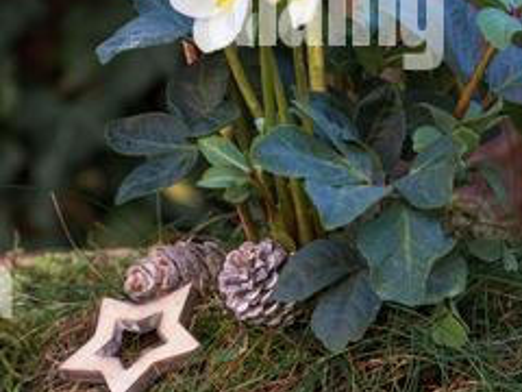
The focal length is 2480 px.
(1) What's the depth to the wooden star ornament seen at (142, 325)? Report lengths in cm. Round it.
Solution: 102 cm
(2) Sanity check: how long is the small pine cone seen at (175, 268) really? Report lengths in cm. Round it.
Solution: 4 cm
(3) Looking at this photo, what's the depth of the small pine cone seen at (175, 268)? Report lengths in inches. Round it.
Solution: 41 in
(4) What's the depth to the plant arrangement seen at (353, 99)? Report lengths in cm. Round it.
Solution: 106 cm
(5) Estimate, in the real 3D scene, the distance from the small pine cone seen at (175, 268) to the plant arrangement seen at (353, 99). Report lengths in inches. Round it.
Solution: 4 in
